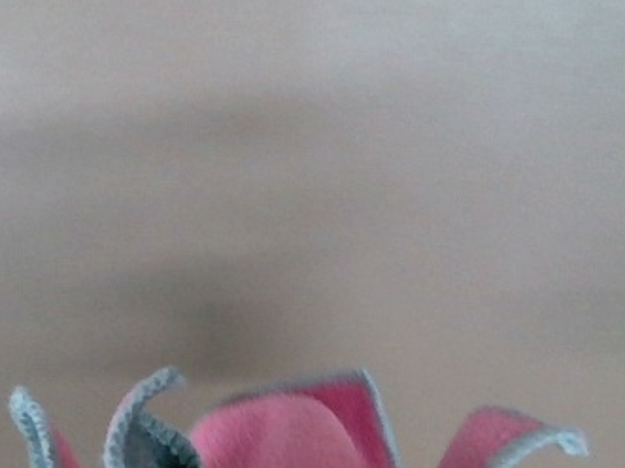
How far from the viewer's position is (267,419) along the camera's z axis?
0.666ft

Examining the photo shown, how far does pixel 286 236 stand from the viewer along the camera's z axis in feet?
1.544

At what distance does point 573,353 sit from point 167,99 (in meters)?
0.300

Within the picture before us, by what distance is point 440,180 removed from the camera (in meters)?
0.456

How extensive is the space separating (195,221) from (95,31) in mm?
134

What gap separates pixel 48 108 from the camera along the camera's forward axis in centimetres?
46.1

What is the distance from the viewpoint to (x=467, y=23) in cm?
43.4

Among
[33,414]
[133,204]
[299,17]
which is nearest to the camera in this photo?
[33,414]

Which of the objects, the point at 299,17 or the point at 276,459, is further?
the point at 299,17

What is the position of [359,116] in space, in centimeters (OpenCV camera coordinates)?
(2.7, -7.0, 45.0)

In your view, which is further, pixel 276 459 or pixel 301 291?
pixel 301 291

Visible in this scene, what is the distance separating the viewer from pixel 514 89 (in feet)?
1.446

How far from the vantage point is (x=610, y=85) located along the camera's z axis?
0.437 meters

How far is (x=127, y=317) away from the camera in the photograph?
1.613 ft

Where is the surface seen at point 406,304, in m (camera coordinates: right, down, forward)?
(0.059, 0.046, 0.476)

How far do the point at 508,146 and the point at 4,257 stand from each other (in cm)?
33.6

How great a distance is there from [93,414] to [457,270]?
0.274 meters

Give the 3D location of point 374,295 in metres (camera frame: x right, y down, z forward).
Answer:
(0.039, 0.040, 0.475)

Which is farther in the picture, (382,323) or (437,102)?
(382,323)

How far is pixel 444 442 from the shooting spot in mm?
495

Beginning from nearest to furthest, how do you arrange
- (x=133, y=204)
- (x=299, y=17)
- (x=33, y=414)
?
(x=33, y=414)
(x=299, y=17)
(x=133, y=204)

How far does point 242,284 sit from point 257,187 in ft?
0.213
